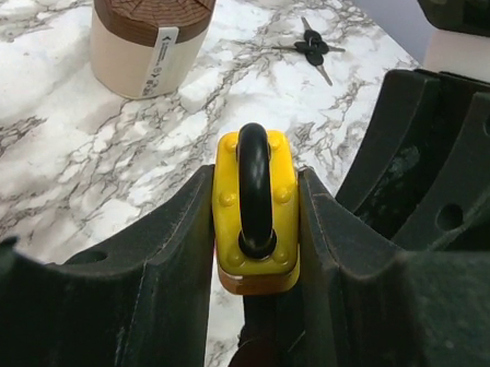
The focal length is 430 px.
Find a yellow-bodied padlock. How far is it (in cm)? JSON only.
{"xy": [256, 188], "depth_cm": 11.6}
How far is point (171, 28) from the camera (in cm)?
39.0
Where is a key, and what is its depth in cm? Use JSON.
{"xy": [314, 59], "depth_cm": 62.2}
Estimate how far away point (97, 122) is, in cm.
42.5
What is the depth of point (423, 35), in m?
0.759
